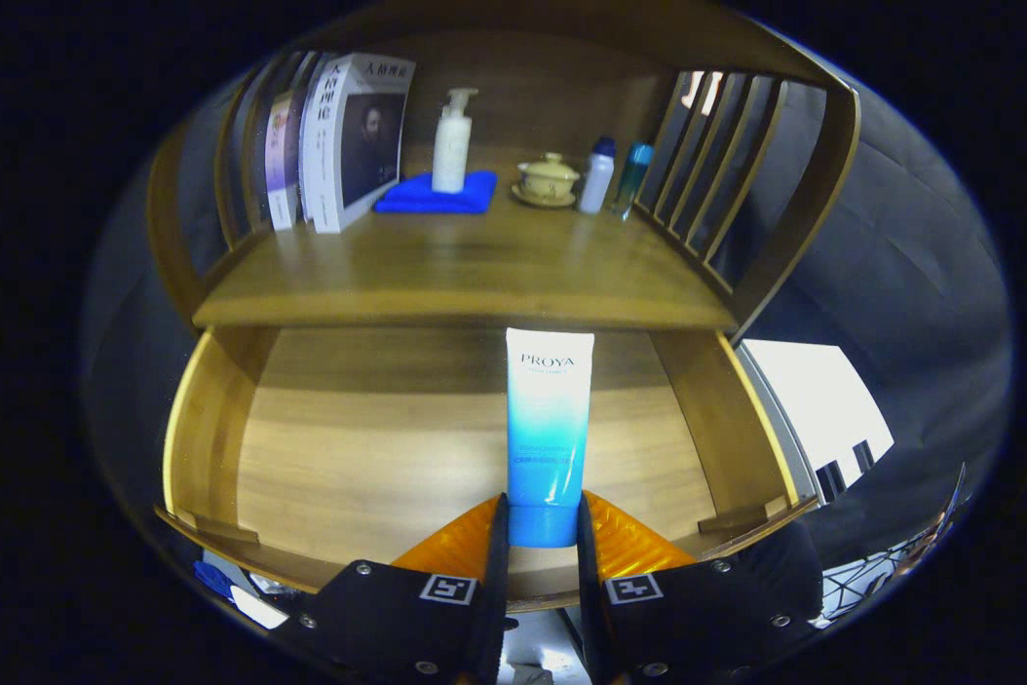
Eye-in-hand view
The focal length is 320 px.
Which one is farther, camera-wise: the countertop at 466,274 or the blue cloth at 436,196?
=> The more distant is the blue cloth.
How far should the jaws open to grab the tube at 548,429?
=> I'd put it at 0.032 metres.
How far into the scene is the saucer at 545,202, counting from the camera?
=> I'd estimate 0.361 metres.
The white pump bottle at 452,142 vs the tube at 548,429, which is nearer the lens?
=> It's the tube.
